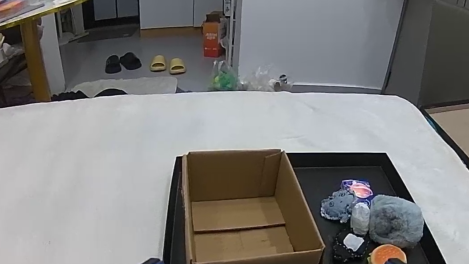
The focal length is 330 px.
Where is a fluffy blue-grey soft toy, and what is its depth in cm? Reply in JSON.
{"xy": [395, 219], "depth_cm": 45.7}
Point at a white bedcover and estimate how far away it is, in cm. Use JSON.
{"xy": [54, 193], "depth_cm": 51.5}
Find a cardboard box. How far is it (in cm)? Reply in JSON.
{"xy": [252, 237], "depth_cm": 47.9}
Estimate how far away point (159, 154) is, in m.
0.630
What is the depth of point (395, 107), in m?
0.878
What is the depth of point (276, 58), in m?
1.704
